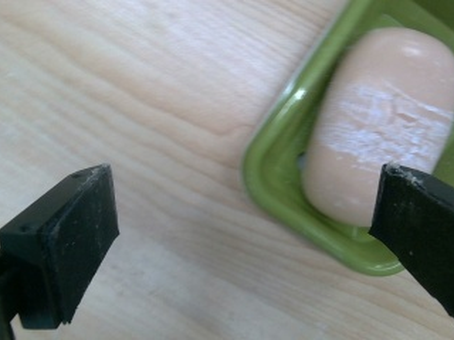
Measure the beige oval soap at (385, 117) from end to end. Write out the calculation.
Physical size ≈ 8.7 cm
Opposite edges: (347, 223), (417, 31)
Size in pixels = √((417 − 347)² + (223 − 31)²) = 204 px
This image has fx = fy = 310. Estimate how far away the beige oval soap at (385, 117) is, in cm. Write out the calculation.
Distance from the camera = focal length × physical size / size in pixels = 310 × 8.7 / 204 = 13.2 cm
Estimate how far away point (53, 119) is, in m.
0.168
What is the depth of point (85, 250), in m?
0.078
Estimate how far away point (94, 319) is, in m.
0.184
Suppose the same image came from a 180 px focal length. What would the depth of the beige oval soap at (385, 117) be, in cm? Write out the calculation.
Distance from the camera = focal length × physical size / size in pixels = 180 × 8.7 / 204 = 7.7 cm
